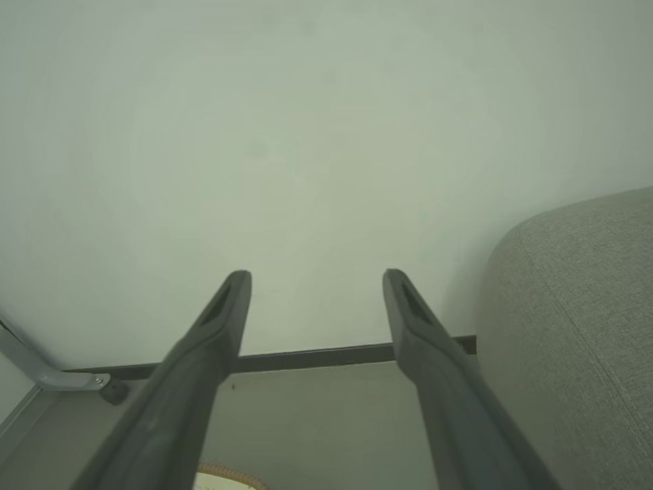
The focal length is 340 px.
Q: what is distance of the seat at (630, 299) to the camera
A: It's roughly 9.7in from the lens.
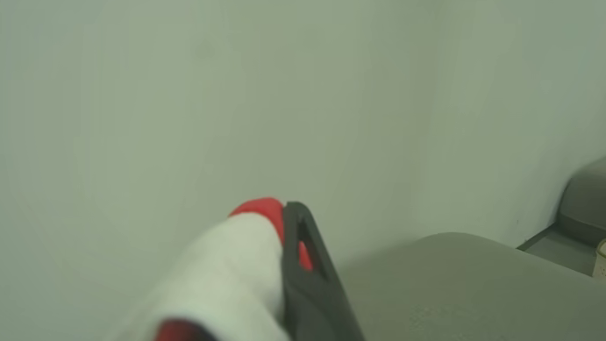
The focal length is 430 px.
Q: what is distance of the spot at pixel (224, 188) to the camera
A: It's roughly 18.8in from the lens.
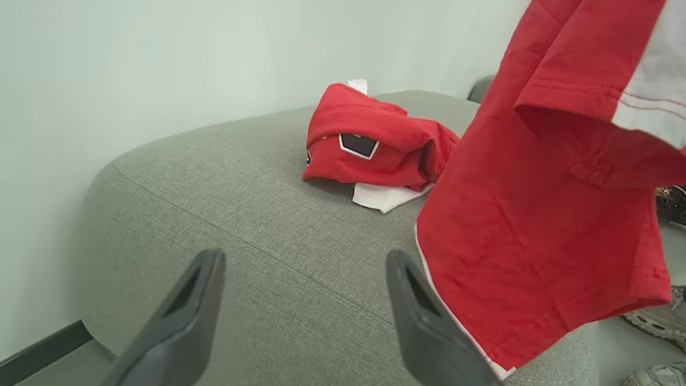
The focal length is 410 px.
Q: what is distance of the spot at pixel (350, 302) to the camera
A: It's roughly 12.6in from the lens.
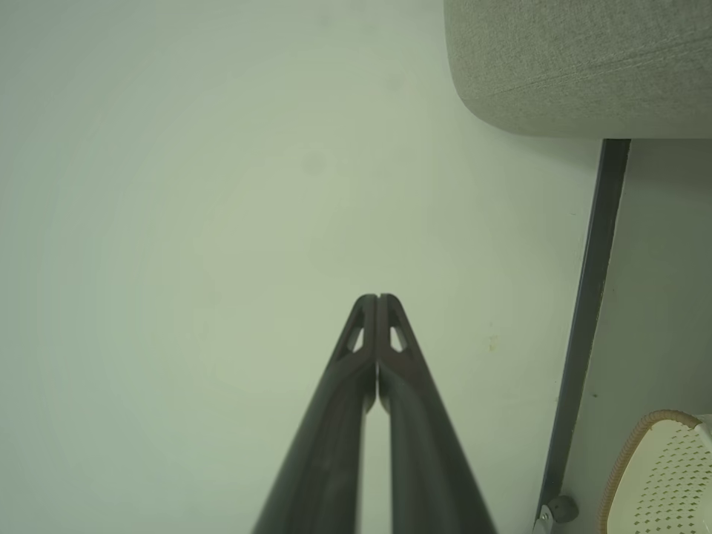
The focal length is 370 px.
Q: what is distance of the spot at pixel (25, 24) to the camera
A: It's roughly 18.2in from the lens.
